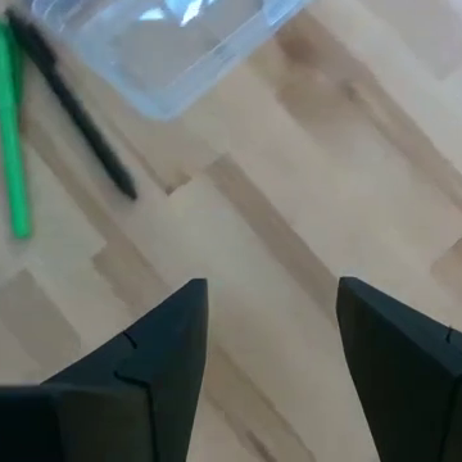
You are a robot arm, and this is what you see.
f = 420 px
Compared with the fingertips, the black pen @ <30, 39> sits off to the side by 14 cm left.
Before approaching the green pen @ <4, 59>, the arm must first move 15 cm left and 6 cm up.
Measured from the camera, the green pen @ <4, 59> is 25 cm away.
